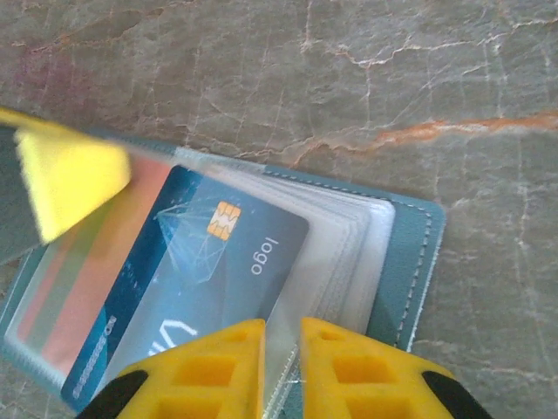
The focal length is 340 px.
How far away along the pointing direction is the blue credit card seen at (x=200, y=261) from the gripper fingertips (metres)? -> 0.02 m
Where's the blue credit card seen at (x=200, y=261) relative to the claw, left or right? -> left
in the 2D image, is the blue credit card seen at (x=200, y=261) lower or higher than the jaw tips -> higher
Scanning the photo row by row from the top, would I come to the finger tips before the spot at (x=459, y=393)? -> yes
